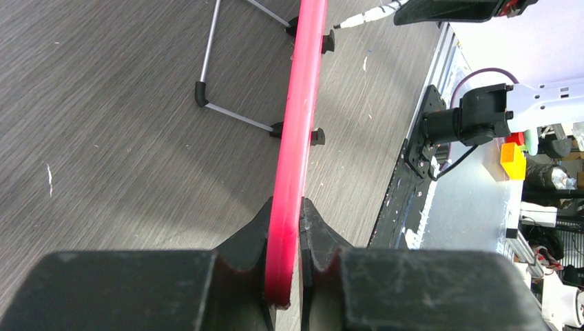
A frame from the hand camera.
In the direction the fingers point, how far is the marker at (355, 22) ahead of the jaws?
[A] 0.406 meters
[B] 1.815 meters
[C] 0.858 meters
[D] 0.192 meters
D
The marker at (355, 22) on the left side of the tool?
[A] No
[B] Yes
A
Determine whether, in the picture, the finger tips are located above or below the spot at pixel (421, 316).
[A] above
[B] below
A
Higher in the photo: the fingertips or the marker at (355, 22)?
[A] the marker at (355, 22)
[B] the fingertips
A
